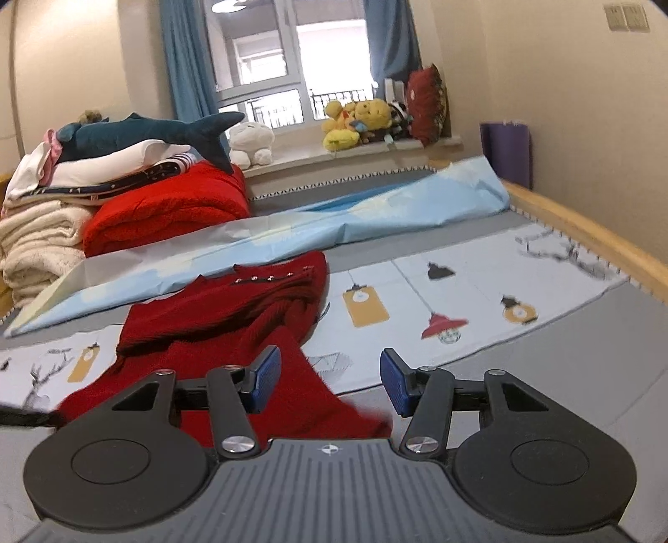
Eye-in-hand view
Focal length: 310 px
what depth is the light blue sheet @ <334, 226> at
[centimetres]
approx. 77.5 cm
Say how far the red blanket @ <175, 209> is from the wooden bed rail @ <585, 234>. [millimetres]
approx. 1056 mm
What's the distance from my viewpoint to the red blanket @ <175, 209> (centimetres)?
approx. 79.9 cm
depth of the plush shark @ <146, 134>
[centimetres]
approx. 87.3 cm
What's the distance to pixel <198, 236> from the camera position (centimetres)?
approx. 85.7 cm
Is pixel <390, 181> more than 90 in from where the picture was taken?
no
